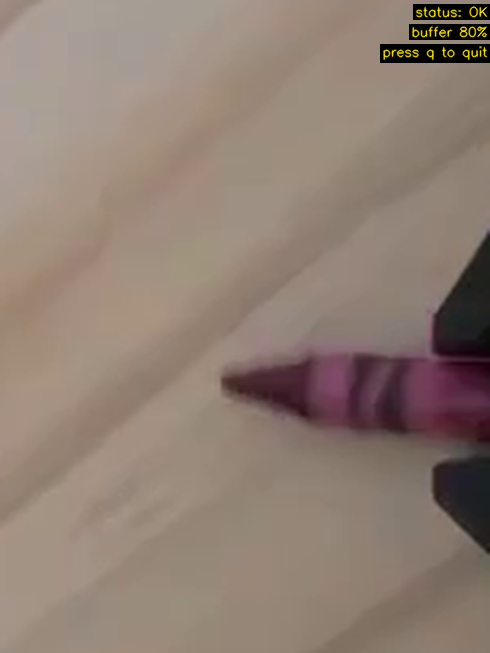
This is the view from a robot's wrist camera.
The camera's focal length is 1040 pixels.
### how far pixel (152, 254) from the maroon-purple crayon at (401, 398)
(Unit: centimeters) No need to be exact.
4 cm.

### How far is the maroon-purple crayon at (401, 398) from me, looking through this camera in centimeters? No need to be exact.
11 cm.

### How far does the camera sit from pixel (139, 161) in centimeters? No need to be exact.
13 cm.

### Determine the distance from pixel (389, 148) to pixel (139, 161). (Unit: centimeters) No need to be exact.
3 cm.

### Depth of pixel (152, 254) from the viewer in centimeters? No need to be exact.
13 cm.

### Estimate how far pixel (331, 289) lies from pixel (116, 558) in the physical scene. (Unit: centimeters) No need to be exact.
4 cm.

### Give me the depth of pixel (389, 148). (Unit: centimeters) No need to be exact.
12 cm.

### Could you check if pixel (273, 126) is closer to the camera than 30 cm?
Yes.

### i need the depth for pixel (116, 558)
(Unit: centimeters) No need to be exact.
12 cm.

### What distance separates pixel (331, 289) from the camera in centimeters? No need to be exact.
12 cm.

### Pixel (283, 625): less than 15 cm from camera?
Yes.

